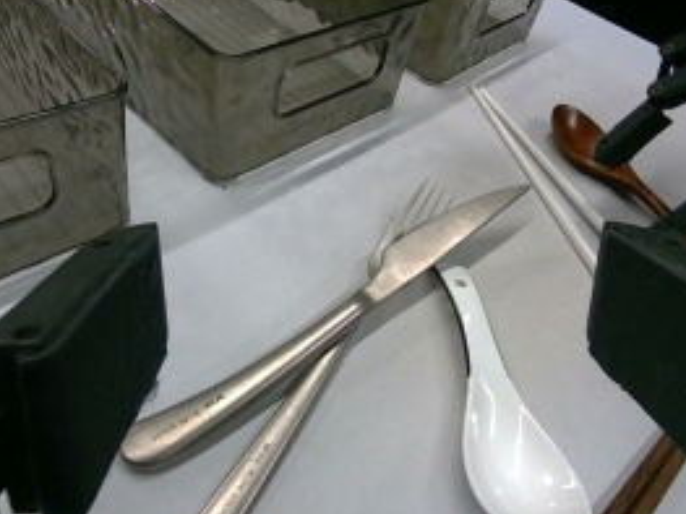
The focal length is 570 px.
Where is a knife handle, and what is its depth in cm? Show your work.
Pixel: (163, 437)
Edge pixels: (125, 459), (356, 322)
Span in the image = √((356 - 125)² + (459 - 322)²) = 269 px
Physical span ≈ 10.2 cm
Distance = focal length × physical span / span in the image = 570 × 10.2 / 269 = 21.6 cm
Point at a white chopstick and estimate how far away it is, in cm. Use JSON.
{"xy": [507, 131], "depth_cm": 38.4}
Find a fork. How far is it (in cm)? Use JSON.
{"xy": [283, 423], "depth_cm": 21.1}
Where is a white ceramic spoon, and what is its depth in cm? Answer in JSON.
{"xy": [522, 481], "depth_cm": 20.0}
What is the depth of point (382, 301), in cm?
25.0
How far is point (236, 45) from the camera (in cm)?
39.5
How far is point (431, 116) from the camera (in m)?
0.38
